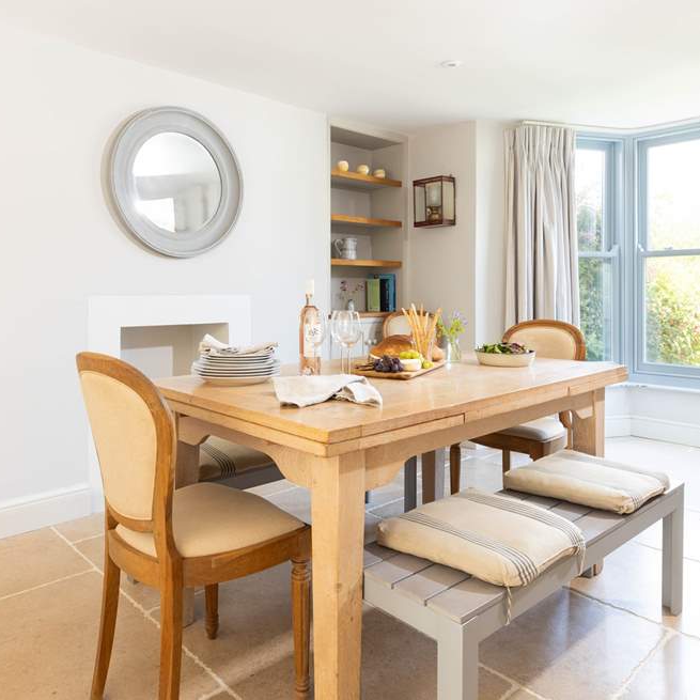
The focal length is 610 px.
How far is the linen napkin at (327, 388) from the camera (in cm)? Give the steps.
Opposite edges: (274, 393), (378, 391)
Physical size ≈ 27.7 cm
Apparent size = sqrt((378 - 274)^2 + (393 - 391)^2) = 104 px
Distance = focal length * physical size / apparent size = 610 * 27.7 / 104 = 162.5 cm
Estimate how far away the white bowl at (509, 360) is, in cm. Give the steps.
Opposite edges: (477, 359), (534, 359)
Physical size ≈ 22.6 cm
Apparent size = 534 - 477 = 57 px
Distance = focal length * physical size / apparent size = 610 * 22.6 / 57 = 241.9 cm
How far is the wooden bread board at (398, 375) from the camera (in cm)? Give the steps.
Opposite edges: (349, 372), (444, 368)
Physical size ≈ 32.1 cm
Apparent size = sqrt((444 - 349)^2 + (372 - 368)^2) = 95 px
Distance = focal length * physical size / apparent size = 610 * 32.1 / 95 = 206.1 cm
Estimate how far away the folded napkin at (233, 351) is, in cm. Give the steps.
Opposite edges: (199, 343), (277, 348)
Physical size ≈ 24.9 cm
Apparent size = sqrt((277 - 199)^2 + (348 - 343)^2) = 78 px
Distance = focal length * physical size / apparent size = 610 * 24.9 / 78 = 194.7 cm
